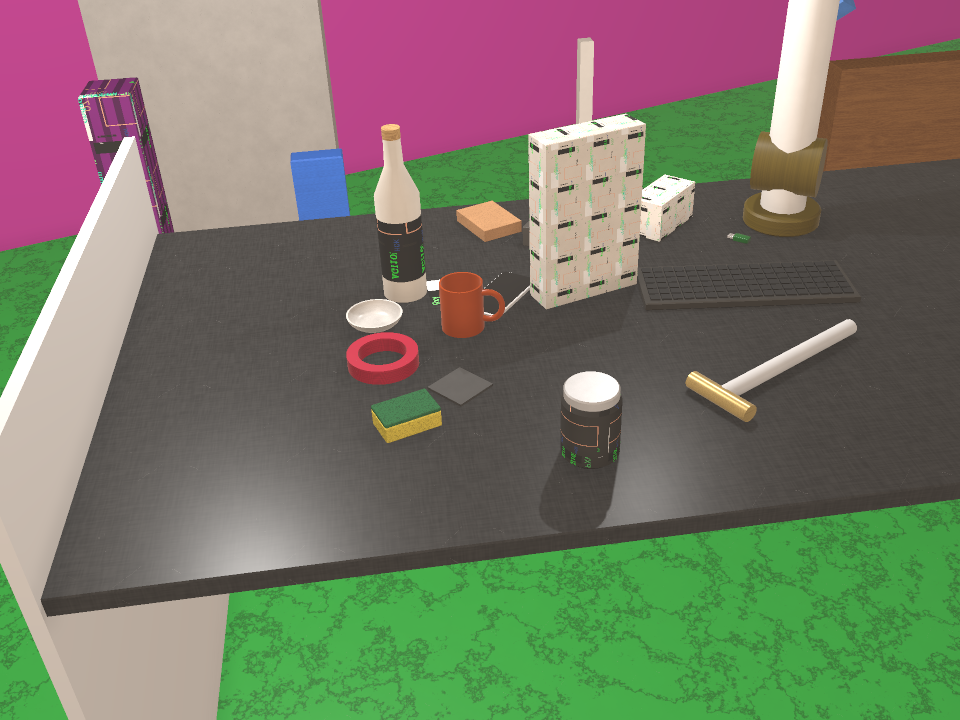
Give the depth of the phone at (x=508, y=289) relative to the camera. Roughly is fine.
1.7m

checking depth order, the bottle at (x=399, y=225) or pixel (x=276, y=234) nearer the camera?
the bottle at (x=399, y=225)

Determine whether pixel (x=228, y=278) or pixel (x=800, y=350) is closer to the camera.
pixel (x=800, y=350)

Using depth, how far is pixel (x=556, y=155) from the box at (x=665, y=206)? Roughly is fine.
0.4m

